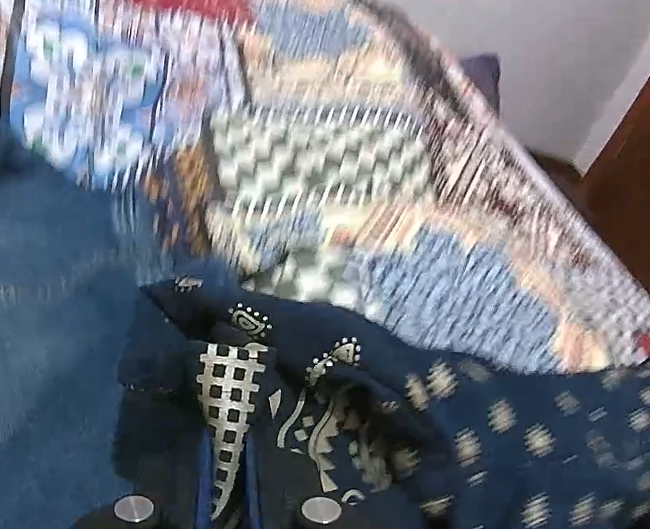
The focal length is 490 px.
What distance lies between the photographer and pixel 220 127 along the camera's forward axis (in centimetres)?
36.1

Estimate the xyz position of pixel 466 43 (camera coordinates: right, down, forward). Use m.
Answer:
(0.509, -0.743, 1.508)

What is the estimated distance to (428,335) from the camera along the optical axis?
246mm

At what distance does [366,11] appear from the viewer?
0.56 metres

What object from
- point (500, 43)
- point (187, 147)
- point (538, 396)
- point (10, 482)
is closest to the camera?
point (10, 482)

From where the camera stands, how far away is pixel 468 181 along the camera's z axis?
0.49m

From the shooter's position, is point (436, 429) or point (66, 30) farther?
point (66, 30)

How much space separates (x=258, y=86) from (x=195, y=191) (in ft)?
0.46

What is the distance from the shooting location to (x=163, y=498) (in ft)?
0.27

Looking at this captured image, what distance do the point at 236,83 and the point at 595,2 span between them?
1.78 m

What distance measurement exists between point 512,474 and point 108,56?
0.40m

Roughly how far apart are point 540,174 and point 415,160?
0.986 feet

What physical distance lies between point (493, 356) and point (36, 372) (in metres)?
0.24

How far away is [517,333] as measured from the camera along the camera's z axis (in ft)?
0.89

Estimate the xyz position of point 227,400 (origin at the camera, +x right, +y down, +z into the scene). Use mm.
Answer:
(-23, 32, 111)

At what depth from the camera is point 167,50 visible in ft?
1.29

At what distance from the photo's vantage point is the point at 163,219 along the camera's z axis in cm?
31.9

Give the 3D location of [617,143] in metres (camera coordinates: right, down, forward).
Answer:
(1.405, -0.571, 1.968)

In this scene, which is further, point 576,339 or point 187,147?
point 187,147

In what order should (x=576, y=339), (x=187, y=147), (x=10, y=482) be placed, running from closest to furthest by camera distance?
(x=10, y=482)
(x=576, y=339)
(x=187, y=147)

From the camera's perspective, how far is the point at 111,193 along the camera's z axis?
0.32m

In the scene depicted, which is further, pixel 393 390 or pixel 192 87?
pixel 192 87

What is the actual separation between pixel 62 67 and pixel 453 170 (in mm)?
373
